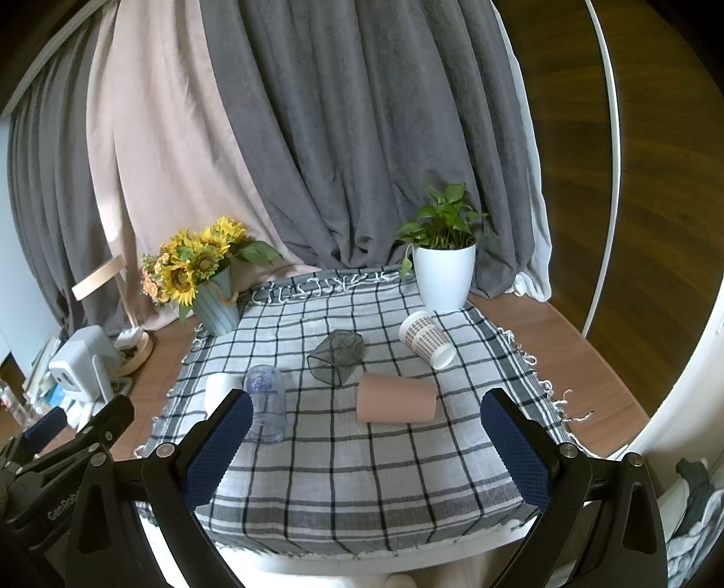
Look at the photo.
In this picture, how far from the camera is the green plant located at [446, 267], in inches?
About 21 in.
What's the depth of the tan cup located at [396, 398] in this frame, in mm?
About 355 mm.
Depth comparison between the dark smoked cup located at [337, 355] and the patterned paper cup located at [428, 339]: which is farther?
The dark smoked cup.
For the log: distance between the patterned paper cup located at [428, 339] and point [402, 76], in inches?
About 22 in.
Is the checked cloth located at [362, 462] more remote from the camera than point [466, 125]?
No.
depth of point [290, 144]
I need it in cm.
About 54 cm.
